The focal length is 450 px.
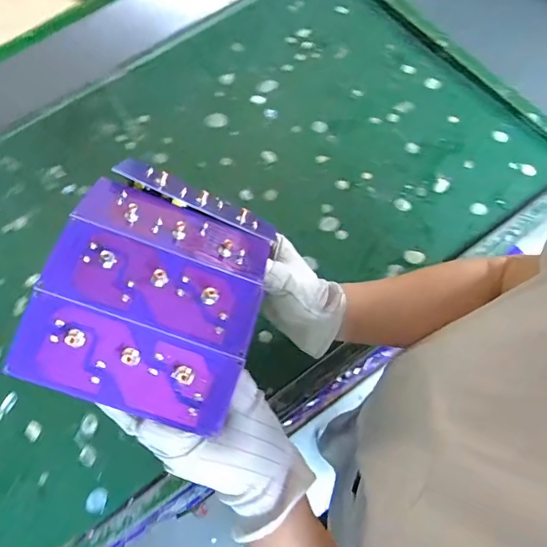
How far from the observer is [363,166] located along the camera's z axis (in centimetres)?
60.5

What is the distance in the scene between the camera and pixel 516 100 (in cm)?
62.6

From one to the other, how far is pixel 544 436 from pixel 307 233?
0.371m

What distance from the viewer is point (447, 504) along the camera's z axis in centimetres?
24.2

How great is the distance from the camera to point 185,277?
0.296m

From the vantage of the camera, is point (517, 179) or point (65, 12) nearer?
point (65, 12)

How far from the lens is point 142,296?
0.927 ft

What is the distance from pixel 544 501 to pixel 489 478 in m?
0.025

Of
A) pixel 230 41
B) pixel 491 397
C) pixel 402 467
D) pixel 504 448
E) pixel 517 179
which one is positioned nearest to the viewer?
pixel 504 448

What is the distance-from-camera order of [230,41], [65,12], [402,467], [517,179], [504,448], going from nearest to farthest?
[504,448] < [402,467] < [65,12] < [517,179] < [230,41]

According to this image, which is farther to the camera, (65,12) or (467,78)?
(467,78)

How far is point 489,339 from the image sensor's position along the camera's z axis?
29.7 centimetres

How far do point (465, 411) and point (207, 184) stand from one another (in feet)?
1.422

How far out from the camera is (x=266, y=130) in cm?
62.6

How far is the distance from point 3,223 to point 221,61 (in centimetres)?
39.2

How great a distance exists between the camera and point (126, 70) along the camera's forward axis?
25.59 inches

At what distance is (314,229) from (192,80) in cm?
30.1

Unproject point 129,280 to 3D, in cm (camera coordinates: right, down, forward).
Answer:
(-9.5, 0.4, 28.4)

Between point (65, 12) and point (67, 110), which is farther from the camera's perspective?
point (67, 110)

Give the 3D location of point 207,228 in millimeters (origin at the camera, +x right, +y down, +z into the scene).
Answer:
(-50, -34, 330)

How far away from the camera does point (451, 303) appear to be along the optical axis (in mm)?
416

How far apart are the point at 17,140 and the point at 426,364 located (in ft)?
1.979

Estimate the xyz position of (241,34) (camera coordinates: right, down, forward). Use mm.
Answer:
(-51, -372, 686)
